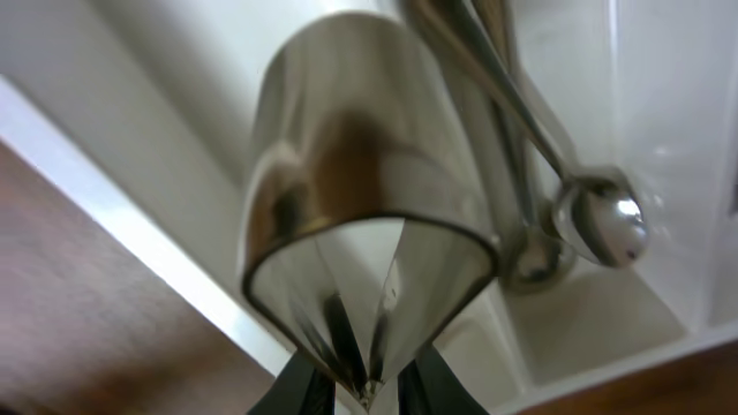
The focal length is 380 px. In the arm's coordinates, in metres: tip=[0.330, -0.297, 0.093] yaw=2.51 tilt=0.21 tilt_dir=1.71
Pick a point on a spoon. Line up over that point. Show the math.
Spoon: pixel (597, 220)
Spot straight below the gripper: (338, 163)
Error right in the image ≈ 0.130 m
Error up in the image ≈ -0.031 m
Image right, in the arm's axes = (cos(yaw), sin(yaw)) = (cos(2.51), sin(2.51)) = (-0.807, 0.590)
Image up, in the arm's axes = (-sin(yaw), cos(yaw)) = (-0.590, -0.807)
Move = error right × image right + error up × image up = 0.130 × (-0.807, 0.590) + (-0.031) × (-0.590, -0.807) = (-0.087, 0.102) m
Target = tip + move = (0.330, -0.297) + (-0.087, 0.102) = (0.243, -0.195) m
Distance to move = √((-0.087)² + 0.102²) = 0.134 m
Already lined up (within 0.02 m)? 0.134 ≥ 0.02, so no
